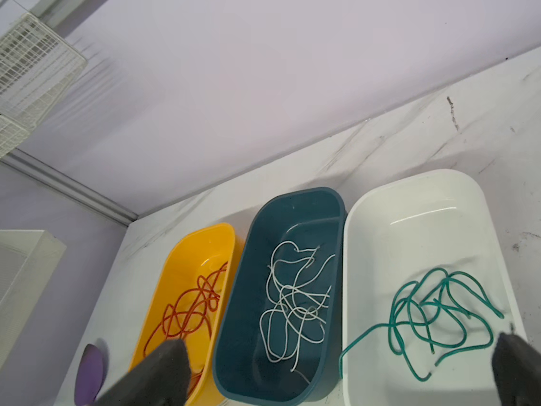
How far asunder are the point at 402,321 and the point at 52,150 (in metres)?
0.792

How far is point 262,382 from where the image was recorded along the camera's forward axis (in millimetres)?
440

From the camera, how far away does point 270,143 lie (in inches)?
26.65

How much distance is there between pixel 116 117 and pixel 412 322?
0.628 metres

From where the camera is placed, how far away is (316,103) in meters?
0.572

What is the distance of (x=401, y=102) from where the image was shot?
21.09 inches

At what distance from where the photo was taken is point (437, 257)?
1.169 feet

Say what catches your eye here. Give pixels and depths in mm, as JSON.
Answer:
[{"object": "white tray", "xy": [425, 184], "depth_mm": 356}]

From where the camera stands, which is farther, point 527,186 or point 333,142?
point 333,142

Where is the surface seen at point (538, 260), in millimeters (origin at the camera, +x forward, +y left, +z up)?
(288, -274, -57)

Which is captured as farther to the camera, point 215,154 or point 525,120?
point 215,154

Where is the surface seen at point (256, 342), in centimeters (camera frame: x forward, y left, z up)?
(47.5, 1.3, -17.6)

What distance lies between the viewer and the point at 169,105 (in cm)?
64.0

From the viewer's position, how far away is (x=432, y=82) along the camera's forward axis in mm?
492

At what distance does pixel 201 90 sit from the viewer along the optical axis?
59.5 centimetres

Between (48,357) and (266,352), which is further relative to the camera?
(48,357)

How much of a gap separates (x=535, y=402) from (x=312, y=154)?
1.794ft

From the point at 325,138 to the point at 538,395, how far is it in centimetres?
57.9
